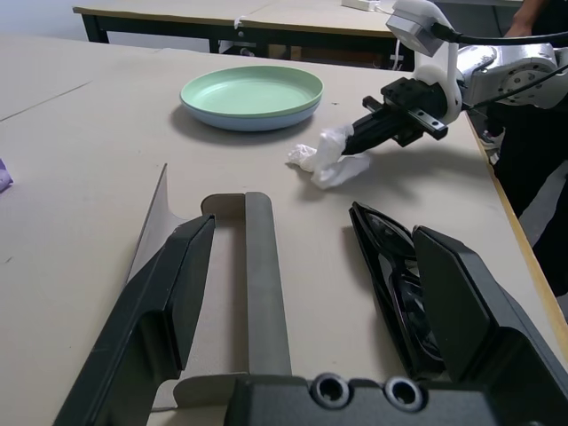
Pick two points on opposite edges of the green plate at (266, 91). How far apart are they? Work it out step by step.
Physical span: about 19.0 cm
Opposite edges: (181, 91), (321, 91)
Span in the image = 321 - 181 = 140 px
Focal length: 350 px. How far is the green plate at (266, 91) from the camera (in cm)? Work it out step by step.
Depth = focal length * physical span / span in the image = 350 * 19.0 / 140 = 47.5 cm
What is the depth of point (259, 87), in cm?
53.5
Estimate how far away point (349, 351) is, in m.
0.211
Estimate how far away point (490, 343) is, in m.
0.078
